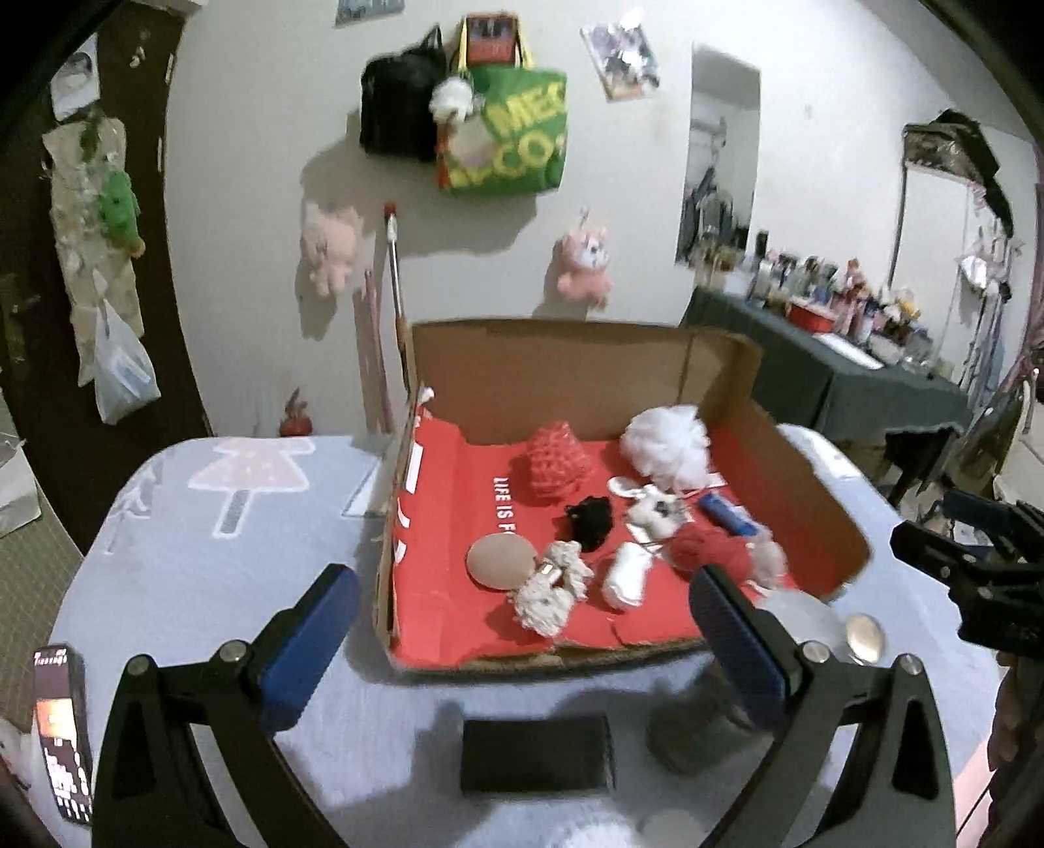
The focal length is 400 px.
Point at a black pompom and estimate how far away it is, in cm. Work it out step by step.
Position in the image: (591, 520)
Endpoints: (585, 498), (597, 549)
Span in pixels = sqrt((597 - 585)**2 + (549 - 498)**2) = 52 px
True span ~ 4.1 cm
Depth = focal length * true span / span in pixels = 400 * 4.1 / 52 = 31.5 cm
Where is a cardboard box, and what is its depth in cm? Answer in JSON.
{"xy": [588, 379], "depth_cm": 39.6}
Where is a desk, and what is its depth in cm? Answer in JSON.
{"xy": [196, 542], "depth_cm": 27.5}
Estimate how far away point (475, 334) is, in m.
0.36
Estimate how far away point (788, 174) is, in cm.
95.4
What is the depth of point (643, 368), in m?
0.40
